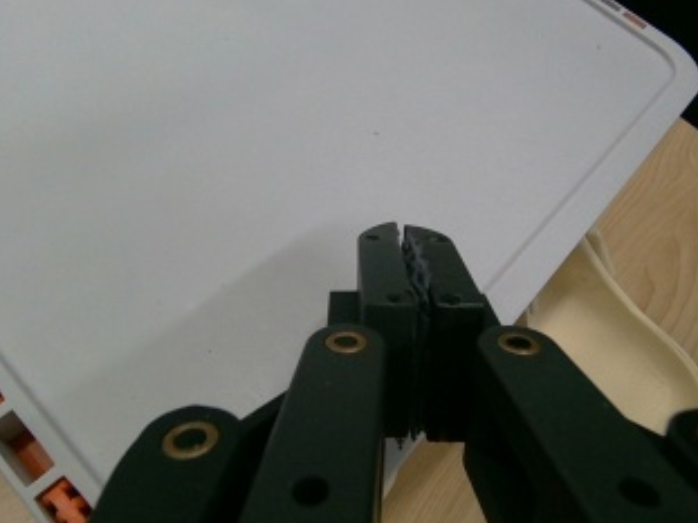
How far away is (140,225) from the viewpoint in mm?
108

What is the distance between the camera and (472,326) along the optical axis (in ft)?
0.247

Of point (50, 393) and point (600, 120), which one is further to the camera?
point (600, 120)

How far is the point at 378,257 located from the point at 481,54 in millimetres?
104

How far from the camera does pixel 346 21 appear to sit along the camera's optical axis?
6.18 inches

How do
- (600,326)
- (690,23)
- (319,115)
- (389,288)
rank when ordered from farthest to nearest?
(690,23) → (600,326) → (319,115) → (389,288)

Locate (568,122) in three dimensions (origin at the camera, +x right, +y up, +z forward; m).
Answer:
(0.068, 0.043, 0.150)

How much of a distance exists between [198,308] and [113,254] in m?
0.022

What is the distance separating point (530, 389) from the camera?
6.0 cm

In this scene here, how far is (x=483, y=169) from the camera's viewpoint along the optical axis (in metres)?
0.135

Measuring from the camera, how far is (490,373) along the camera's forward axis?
0.064 meters

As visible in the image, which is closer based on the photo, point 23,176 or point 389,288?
point 389,288

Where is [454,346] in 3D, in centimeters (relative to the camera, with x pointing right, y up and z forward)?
(1.7, -1.3, 7.6)

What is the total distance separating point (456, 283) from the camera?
81 mm

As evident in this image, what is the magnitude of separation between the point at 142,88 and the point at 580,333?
0.297m

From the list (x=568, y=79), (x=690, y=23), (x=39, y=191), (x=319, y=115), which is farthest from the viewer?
(x=690, y=23)

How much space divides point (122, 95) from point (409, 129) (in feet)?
0.252

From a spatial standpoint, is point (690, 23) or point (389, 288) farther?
point (690, 23)

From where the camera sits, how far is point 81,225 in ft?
0.345

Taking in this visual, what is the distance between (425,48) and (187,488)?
0.484 ft

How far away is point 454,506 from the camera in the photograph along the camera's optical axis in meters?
0.251

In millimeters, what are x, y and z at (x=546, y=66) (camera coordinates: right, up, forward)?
(67, 66, 163)

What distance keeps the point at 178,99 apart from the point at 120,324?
2.50 inches
